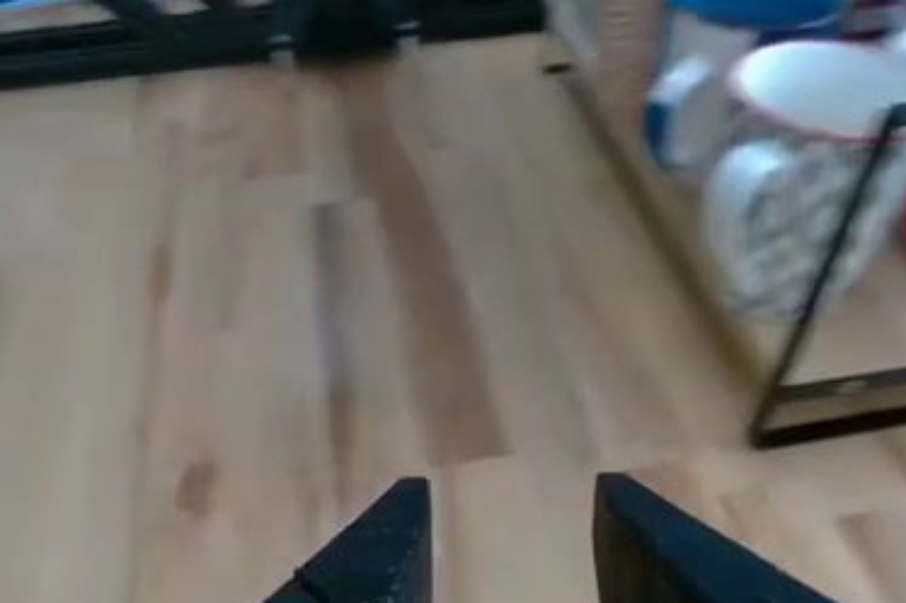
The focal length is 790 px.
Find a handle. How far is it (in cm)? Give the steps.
Pixel: (681, 83)
Edges: (668, 165), (683, 62)
Size in pixels = √((683 − 668)² + (165 − 62)²) = 104 px
Real size ≈ 5.0 cm
Distance = focal length × real size ÷ size in pixels = 790 × 5.0 ÷ 104 = 38.0 cm
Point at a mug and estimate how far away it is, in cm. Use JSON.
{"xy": [817, 90], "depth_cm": 31.8}
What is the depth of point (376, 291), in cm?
47.1
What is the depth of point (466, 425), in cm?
39.9
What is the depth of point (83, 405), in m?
0.42
